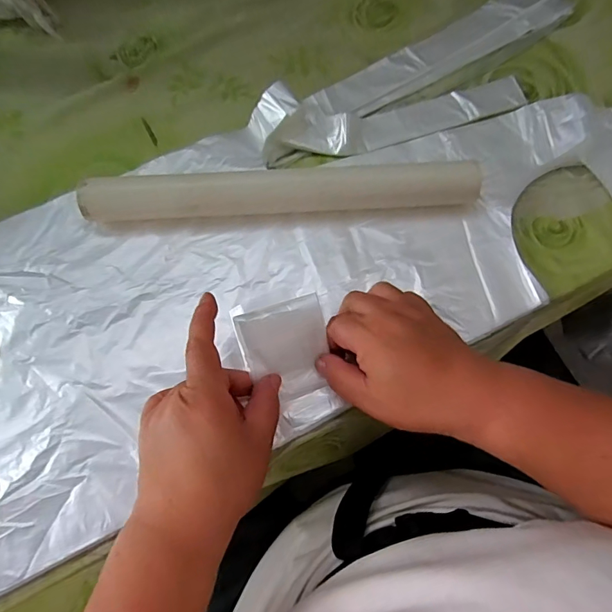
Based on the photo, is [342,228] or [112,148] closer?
[342,228]

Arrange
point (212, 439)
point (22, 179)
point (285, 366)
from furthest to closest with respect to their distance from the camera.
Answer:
point (22, 179), point (285, 366), point (212, 439)

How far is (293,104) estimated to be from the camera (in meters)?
0.419

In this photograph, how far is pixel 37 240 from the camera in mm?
394

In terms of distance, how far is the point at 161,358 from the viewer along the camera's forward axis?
0.360m

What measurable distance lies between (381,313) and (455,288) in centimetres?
10.4

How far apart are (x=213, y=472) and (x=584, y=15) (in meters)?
0.650

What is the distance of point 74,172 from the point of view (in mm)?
451

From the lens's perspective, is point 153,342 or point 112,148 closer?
point 153,342

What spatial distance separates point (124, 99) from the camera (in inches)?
18.55

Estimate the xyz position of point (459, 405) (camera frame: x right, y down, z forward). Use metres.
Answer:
(0.098, 0.064, 0.271)

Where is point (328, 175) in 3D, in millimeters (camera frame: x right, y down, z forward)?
(20, -116, 374)

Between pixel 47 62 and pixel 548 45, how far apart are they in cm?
58.4

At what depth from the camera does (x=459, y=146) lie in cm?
43.0

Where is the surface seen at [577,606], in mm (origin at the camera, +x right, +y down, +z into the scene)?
(111, 123, 173)

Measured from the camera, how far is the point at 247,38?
1.638 ft

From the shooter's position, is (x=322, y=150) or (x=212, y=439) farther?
(x=322, y=150)

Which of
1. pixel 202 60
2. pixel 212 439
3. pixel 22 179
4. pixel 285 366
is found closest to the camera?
pixel 212 439

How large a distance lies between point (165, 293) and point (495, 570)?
1.032ft

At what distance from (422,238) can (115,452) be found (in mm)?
323

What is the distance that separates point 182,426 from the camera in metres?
0.269

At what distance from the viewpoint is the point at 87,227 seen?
402 mm

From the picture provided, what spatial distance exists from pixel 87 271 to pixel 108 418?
0.448 feet
